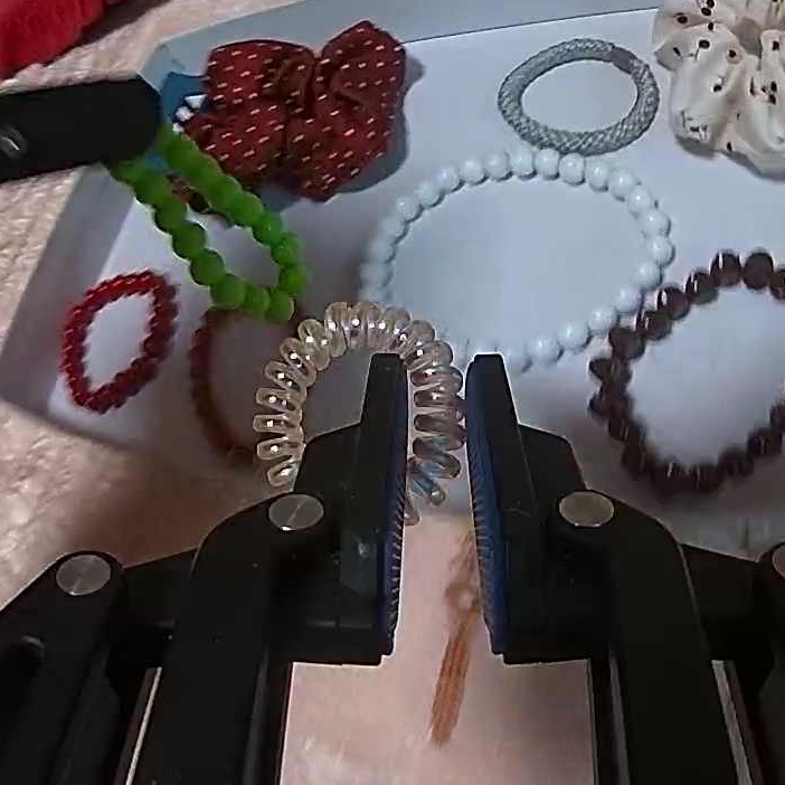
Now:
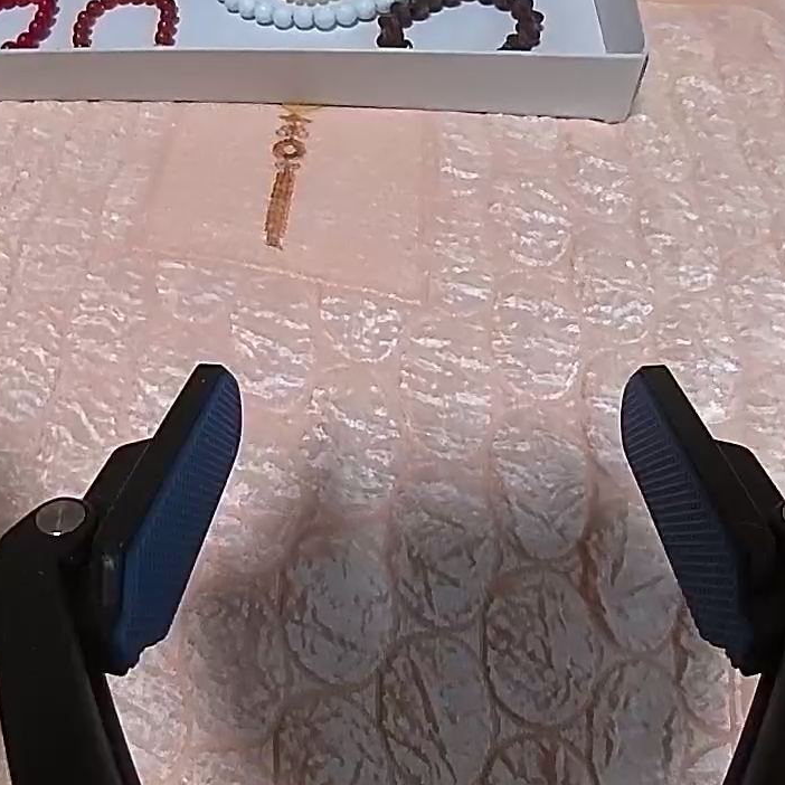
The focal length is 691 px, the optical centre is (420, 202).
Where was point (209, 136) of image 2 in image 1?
hidden
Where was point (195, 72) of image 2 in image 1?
hidden
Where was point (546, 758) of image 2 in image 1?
out of view
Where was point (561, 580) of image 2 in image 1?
out of view
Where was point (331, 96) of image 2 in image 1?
hidden
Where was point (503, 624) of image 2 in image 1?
out of view
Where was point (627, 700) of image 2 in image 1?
out of view
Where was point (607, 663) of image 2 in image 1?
out of view
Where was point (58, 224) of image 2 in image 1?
hidden
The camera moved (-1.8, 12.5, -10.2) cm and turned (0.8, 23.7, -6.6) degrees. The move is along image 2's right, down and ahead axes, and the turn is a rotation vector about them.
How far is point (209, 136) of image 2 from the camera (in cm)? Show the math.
Same point in image 1: hidden, so can't triangulate
Estimated depth ≈ 25.4 cm
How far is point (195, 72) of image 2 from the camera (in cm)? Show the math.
Same point in image 1: hidden, so can't triangulate
Estimated depth ≈ 25.0 cm
